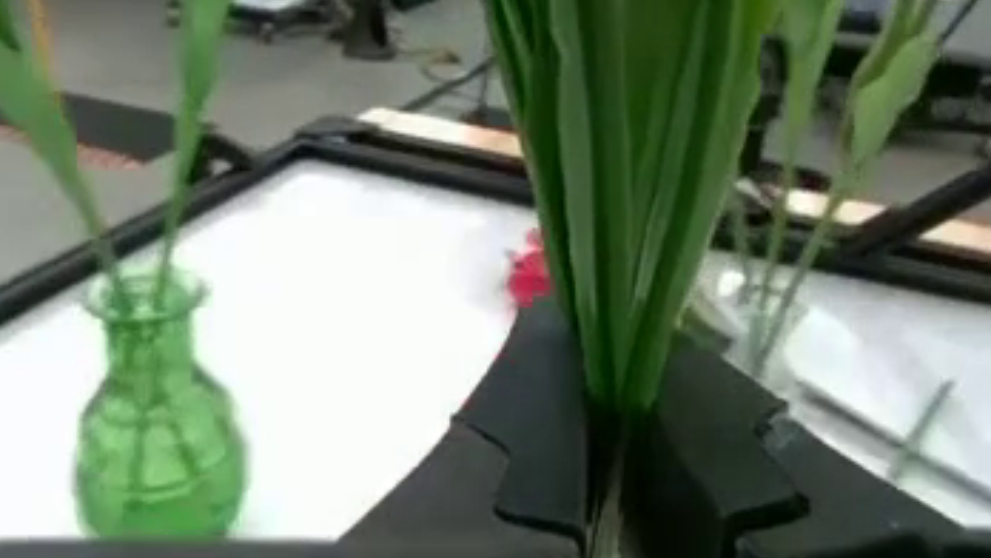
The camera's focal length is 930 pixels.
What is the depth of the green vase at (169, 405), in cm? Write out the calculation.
True size ~ 5.8 cm
Opposite edges: (89, 405), (232, 405)
Size in pixels = 232 - 89 = 143 px
Depth = focal length * true size / size in pixels = 930 * 5.8 / 143 = 37.7 cm
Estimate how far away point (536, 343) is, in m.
0.09
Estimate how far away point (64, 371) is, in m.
0.55
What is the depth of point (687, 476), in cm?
6.5
